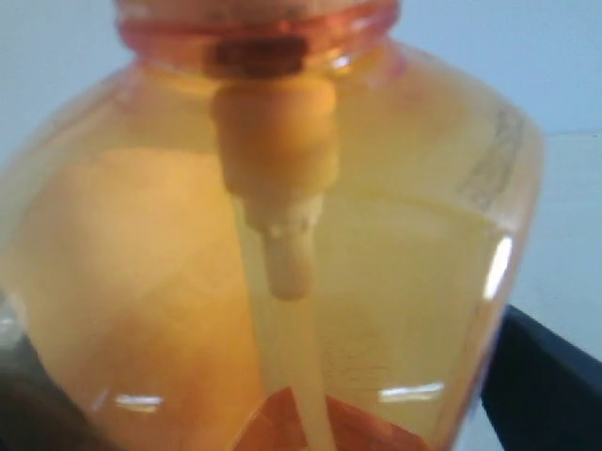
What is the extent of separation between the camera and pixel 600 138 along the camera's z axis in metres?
0.46

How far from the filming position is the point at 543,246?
1.073 feet

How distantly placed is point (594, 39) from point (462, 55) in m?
0.12

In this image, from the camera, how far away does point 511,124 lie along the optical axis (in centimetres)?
46.0

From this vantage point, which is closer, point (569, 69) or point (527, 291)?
point (527, 291)

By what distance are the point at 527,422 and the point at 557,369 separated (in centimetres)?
1.4

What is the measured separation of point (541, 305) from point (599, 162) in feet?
0.69

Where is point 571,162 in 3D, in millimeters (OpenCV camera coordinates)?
(245, -40, 423)

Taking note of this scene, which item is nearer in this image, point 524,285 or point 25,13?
point 524,285

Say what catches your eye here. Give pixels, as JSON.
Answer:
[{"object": "bottle", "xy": [282, 235]}]

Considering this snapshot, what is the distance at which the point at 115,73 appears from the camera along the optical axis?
17.82 inches

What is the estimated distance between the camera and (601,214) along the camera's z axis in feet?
1.16

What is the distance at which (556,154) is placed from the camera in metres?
0.44

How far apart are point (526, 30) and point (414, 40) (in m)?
0.10

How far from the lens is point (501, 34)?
0.42m

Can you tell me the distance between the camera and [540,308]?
280 mm

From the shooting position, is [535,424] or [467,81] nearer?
[535,424]

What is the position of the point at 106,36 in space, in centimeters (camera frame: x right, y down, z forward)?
(-17.9, -15.7, 43.3)
